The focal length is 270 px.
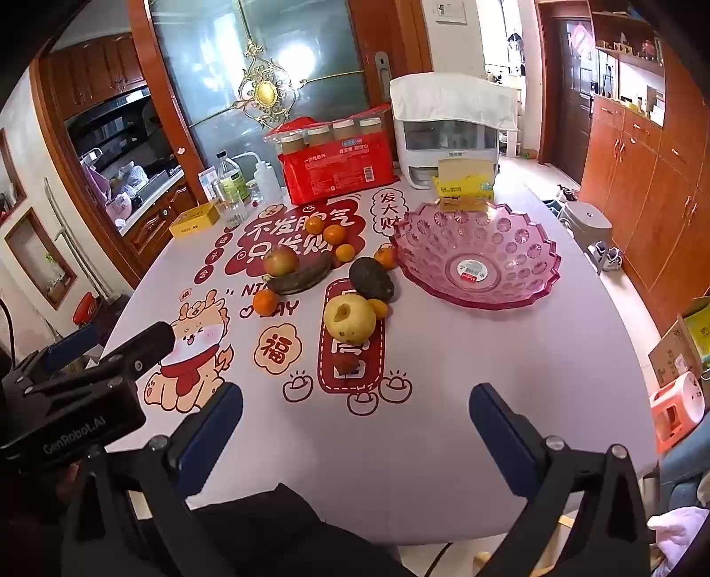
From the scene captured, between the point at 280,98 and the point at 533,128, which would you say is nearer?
the point at 280,98

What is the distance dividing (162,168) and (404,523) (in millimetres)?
2526

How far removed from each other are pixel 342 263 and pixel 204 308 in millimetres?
303

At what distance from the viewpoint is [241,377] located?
1.254 ft

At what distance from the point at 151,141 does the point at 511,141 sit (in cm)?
377.7

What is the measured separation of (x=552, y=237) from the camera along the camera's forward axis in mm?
458

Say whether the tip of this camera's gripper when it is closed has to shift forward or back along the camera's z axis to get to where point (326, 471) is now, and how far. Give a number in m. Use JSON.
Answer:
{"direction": "forward", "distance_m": 0.147}

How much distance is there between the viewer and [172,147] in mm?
673

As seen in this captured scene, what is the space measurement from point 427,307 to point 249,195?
69.5 centimetres

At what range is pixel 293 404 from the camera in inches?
13.46

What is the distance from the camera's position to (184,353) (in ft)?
1.42

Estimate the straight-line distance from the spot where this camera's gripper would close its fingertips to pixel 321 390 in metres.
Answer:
0.24

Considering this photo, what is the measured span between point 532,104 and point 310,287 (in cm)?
338.6

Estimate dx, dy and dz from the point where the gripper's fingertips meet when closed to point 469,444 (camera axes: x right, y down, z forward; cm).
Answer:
(13.1, 12.4, 13.7)

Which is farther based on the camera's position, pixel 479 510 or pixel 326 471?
pixel 326 471

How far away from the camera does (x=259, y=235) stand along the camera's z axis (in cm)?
64.2

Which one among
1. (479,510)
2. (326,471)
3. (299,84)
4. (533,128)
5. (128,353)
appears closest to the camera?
(128,353)

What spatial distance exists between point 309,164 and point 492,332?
56.5 cm

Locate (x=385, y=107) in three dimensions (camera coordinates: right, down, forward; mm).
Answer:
(76, -512, 560)

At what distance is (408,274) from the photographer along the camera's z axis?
361 millimetres

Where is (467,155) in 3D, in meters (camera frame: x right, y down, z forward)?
(0.265, -0.359, 0.536)

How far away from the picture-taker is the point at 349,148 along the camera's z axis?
0.60 metres

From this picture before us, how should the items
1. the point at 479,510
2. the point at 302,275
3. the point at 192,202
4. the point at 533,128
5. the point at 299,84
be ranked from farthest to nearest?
the point at 533,128 → the point at 192,202 → the point at 299,84 → the point at 302,275 → the point at 479,510

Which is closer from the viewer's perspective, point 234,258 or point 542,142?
point 234,258

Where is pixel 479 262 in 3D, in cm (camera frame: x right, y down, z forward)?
(22.1, -7.8, 44.3)

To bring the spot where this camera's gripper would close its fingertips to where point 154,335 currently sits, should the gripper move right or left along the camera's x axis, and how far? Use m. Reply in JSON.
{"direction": "left", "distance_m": 0.108}

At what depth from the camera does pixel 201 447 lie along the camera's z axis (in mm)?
74
